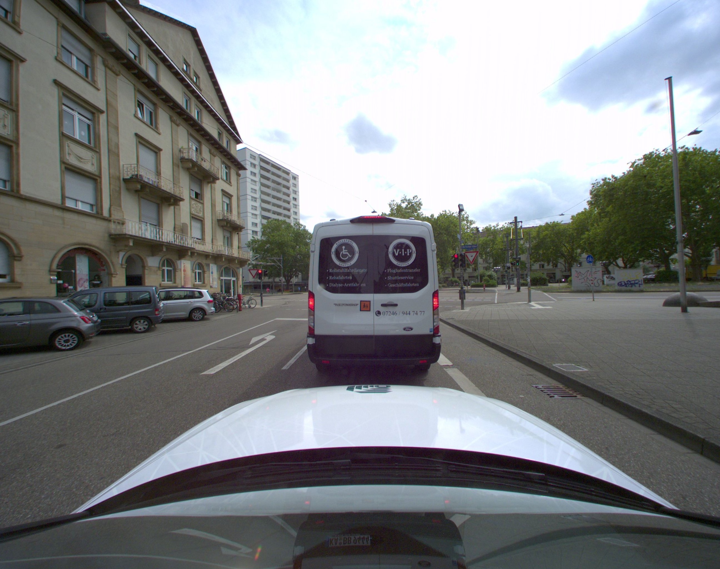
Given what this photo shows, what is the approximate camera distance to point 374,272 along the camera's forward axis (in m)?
3.99

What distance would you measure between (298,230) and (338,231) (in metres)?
77.4

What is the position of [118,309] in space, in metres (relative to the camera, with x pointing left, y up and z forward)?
(9.04, -0.95, 9.87)

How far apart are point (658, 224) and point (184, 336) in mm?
61681

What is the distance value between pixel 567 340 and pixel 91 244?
69.2 feet

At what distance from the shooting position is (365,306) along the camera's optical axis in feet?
12.7

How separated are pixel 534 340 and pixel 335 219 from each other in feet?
17.6

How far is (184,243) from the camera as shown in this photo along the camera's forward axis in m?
21.2

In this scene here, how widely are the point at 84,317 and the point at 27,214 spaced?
833 cm

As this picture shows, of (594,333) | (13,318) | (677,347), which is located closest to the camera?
(677,347)

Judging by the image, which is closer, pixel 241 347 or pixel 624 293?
pixel 241 347

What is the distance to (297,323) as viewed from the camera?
37.5 ft

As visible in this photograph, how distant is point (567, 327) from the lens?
7421 millimetres

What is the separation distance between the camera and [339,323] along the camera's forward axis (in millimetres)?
3848

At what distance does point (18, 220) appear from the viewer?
1133cm

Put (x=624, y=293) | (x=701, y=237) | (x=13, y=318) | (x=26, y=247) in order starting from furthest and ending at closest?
(x=701, y=237) > (x=624, y=293) > (x=26, y=247) > (x=13, y=318)

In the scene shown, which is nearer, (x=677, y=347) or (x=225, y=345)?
(x=677, y=347)

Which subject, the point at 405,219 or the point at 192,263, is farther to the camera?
the point at 192,263

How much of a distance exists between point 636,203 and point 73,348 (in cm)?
6623

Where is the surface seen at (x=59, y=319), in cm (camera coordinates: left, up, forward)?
(860, -103, 756)

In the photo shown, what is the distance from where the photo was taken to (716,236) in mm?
35615

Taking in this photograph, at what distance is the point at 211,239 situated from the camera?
25505mm

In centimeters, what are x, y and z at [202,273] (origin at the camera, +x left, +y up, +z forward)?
(1455, 85, 2407)
